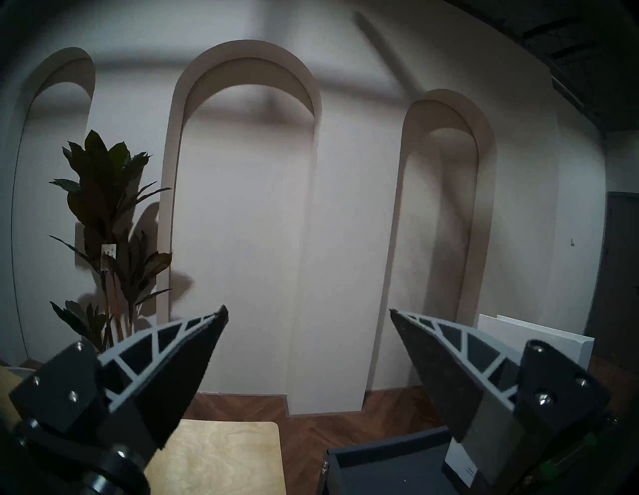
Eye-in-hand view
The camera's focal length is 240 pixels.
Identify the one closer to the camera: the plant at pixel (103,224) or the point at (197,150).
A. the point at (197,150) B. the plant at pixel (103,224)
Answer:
B
